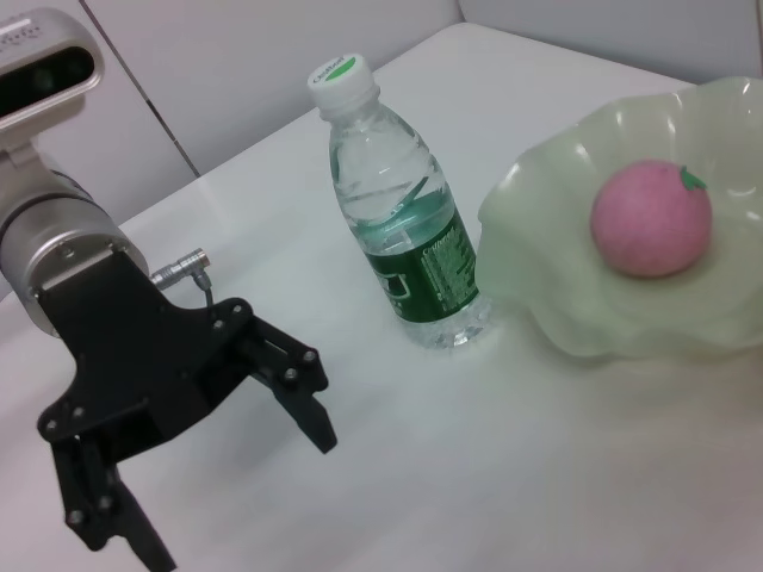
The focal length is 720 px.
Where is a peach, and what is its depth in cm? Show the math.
Location: (652, 221)
Edges: (650, 160), (650, 278)
Size in the image = 278 - 160 = 118 px
True size ≈ 6.4 cm
Distance = focal length × true size / size in the image = 720 × 6.4 / 118 = 39.1 cm
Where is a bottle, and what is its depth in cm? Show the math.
Location: (407, 238)
Edges: (330, 61), (462, 343)
Size in the image = √((462 - 330)² + (343 - 61)²) = 311 px
True size ≈ 18.1 cm
Distance = focal length × true size / size in the image = 720 × 18.1 / 311 = 41.9 cm
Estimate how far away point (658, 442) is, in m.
0.339
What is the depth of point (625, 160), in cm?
46.2
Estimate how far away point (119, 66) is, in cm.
73.4
